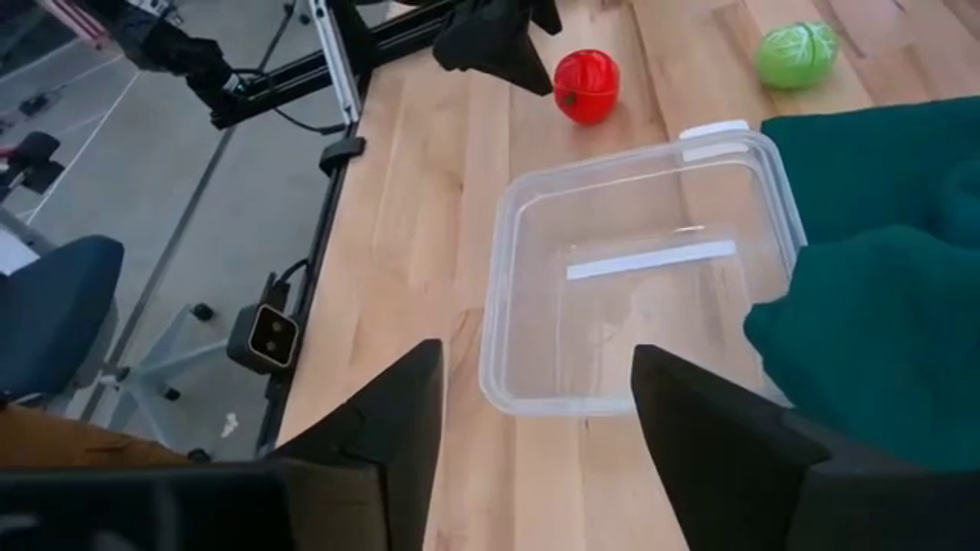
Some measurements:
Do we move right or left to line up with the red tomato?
right
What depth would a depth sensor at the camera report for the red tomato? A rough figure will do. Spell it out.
forty-one centimetres
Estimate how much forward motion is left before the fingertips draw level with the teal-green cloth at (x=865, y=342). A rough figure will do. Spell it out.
seven centimetres
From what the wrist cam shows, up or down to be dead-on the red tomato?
up
